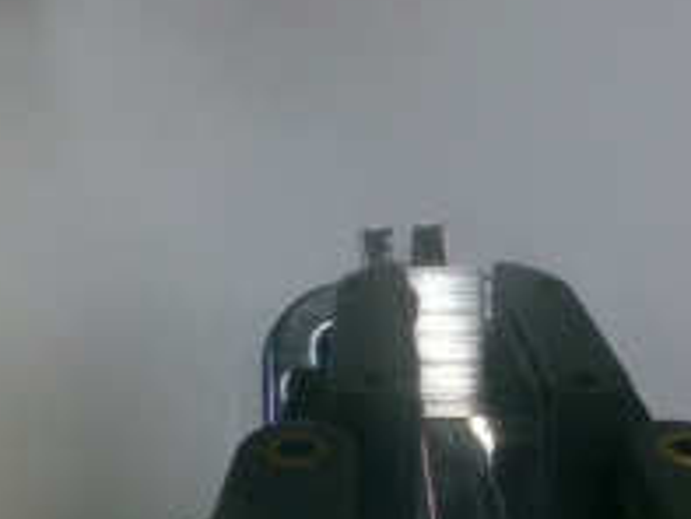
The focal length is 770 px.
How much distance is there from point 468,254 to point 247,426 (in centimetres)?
6.3

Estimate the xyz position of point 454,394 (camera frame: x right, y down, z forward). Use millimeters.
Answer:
(13, 16, 90)

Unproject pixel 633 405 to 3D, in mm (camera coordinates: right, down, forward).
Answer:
(28, 14, 73)

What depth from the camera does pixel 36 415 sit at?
0.160 m

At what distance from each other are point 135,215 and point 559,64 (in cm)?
11.8

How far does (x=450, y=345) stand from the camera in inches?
3.72

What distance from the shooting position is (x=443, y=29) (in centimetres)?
21.5

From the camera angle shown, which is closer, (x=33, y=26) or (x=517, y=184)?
(x=517, y=184)

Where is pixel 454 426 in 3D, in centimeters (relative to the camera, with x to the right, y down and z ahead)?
(1.3, 2.0, 8.9)

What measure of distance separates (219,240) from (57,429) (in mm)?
54

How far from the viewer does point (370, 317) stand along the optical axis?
0.295 feet

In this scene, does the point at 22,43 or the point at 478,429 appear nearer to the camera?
the point at 478,429

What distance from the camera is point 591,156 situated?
0.188 m

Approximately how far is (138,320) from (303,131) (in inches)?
2.53

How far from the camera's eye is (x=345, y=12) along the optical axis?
222 millimetres

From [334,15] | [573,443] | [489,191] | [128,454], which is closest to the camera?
[573,443]

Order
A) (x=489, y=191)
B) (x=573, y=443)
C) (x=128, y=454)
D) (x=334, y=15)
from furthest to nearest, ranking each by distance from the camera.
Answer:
(x=334, y=15)
(x=489, y=191)
(x=128, y=454)
(x=573, y=443)

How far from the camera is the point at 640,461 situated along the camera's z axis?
0.214 feet

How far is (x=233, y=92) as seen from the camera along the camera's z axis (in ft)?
0.678

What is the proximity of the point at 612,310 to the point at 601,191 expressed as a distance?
1.30 inches

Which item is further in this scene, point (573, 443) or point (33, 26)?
point (33, 26)

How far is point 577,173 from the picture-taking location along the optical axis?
18.5 centimetres

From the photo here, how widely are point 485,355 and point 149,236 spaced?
112mm
